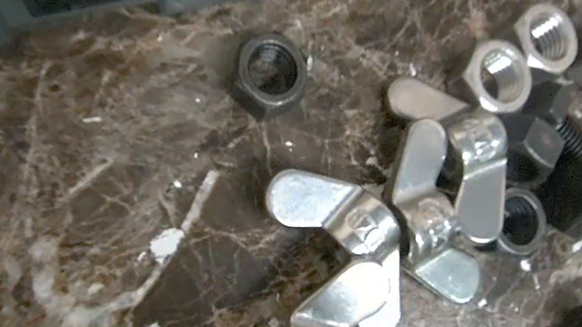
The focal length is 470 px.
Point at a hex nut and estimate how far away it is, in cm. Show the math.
Position in the image: (496, 74)
Endpoints: (481, 108), (515, 45)
Size in the image = sqrt((515 - 481)^2 + (108 - 45)^2) = 72 px
Actual size ≈ 2.5 cm
Depth = focal length * actual size / size in the image = 470 * 2.5 / 72 = 16.3 cm
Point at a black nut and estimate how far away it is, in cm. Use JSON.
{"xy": [272, 63], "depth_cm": 14.8}
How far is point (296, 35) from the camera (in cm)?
15.2
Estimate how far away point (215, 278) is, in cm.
13.5
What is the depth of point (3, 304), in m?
0.121
